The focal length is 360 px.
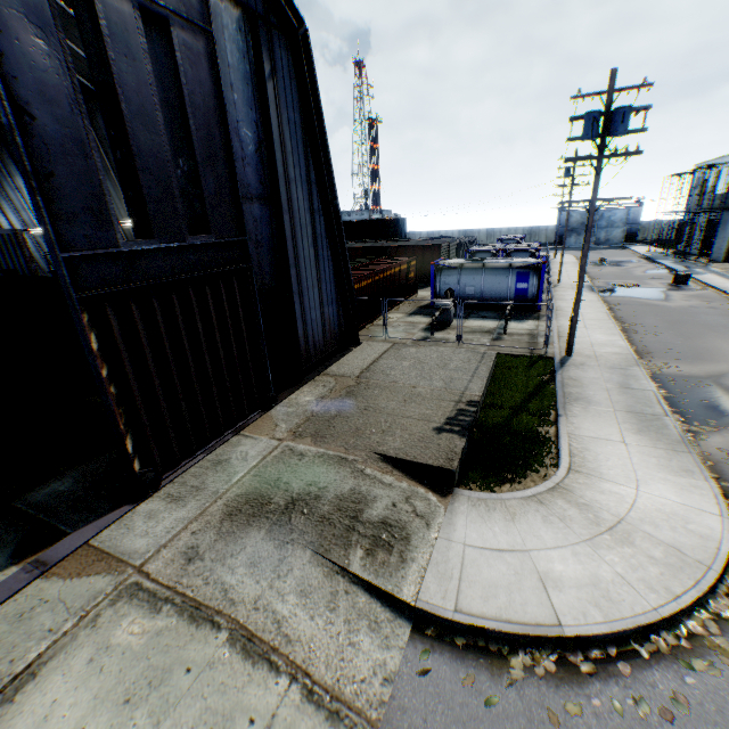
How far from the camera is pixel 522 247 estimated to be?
30.9m

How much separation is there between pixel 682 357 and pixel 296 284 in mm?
15995

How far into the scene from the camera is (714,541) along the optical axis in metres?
6.66

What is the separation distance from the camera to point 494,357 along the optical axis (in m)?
14.6

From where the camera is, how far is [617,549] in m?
6.62

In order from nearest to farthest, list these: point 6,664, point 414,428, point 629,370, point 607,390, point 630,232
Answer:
point 6,664, point 414,428, point 607,390, point 629,370, point 630,232

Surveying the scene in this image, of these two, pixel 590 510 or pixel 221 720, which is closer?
pixel 221 720

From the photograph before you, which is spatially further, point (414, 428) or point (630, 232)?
point (630, 232)

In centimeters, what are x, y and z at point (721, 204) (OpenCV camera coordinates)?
(3622, -1623, 3697)

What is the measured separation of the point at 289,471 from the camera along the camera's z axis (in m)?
8.50

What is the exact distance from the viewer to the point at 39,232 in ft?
70.9

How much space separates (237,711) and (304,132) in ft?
46.6

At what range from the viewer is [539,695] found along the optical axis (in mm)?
4859

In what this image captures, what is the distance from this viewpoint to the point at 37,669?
192 inches

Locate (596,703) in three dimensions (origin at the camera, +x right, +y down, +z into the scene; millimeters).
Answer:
(3018, 4412, 4746)

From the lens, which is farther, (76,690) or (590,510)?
(590,510)

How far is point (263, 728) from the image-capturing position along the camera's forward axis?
4.40 metres

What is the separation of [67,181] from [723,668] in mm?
12371

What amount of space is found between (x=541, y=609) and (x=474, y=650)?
1250 mm

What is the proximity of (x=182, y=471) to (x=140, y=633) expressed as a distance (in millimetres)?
3845

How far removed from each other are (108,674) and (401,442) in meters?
6.59

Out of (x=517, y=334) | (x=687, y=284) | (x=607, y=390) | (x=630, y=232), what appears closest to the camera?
(x=607, y=390)

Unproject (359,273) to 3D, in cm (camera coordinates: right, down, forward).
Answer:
(-31, -545, 2194)
